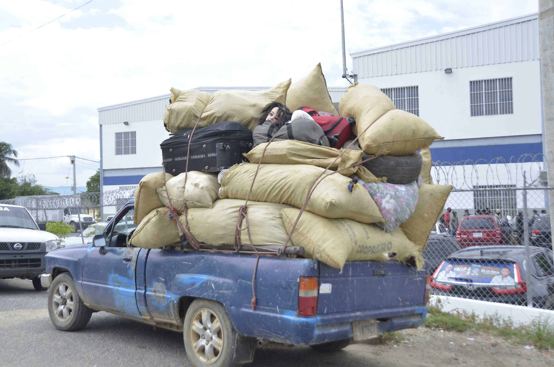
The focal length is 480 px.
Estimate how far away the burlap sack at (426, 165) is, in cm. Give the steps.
Endpoints: (424, 147), (426, 183)
Physical span: about 38.2 cm
Apparent span = sqrt((426 - 424)^2 + (183 - 147)^2) = 36 px
Distance from the camera = focal length * physical span / apparent span = 480 * 38.2 / 36 = 509.3 cm
